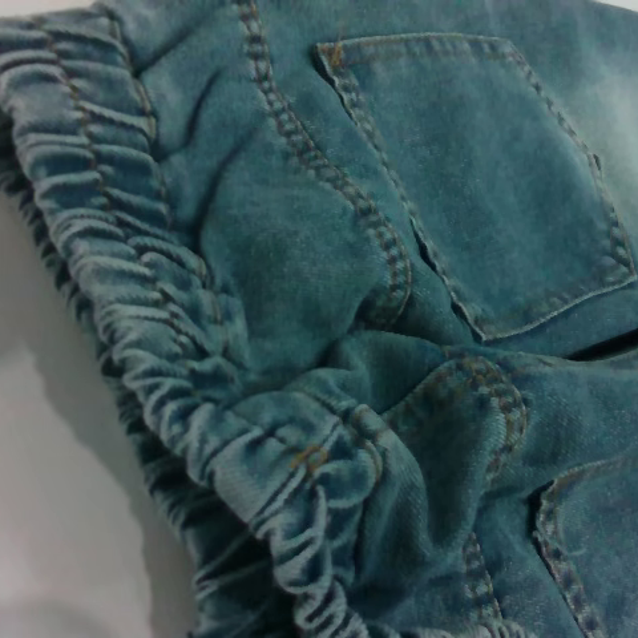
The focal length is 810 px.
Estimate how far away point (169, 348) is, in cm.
18.6
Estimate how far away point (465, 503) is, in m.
0.196
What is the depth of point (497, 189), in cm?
28.9
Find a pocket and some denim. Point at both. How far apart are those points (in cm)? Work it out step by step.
Pocket: pixel (515, 222), depth ≈ 28.7 cm
Denim: pixel (429, 368), depth ≈ 22.0 cm
Difference in the image plane ≈ 6.2 cm
Depth difference = 28.7 − 22.0 = 6.7 cm
Distance = √(difference in the image plane² + depth difference²) = √(6.2² + 6.7²) = 9.1 cm
